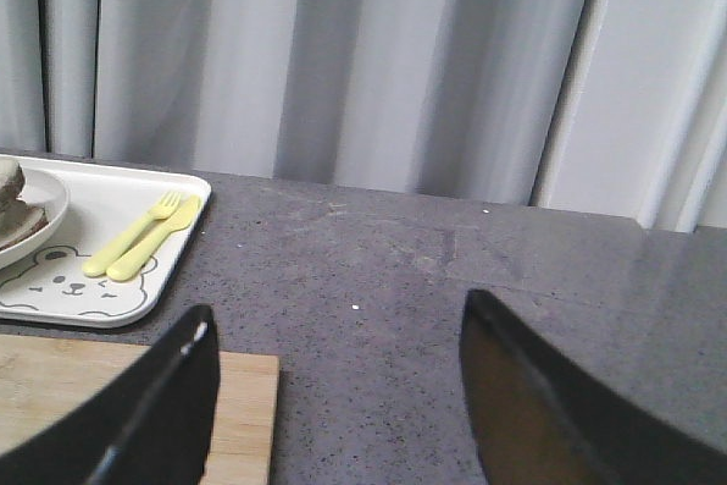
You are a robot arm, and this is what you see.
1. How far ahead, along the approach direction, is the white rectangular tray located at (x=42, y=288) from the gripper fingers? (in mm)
Approx. 323mm.
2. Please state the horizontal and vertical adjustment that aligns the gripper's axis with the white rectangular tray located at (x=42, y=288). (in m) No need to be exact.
Left 0.24m; down 0.18m.
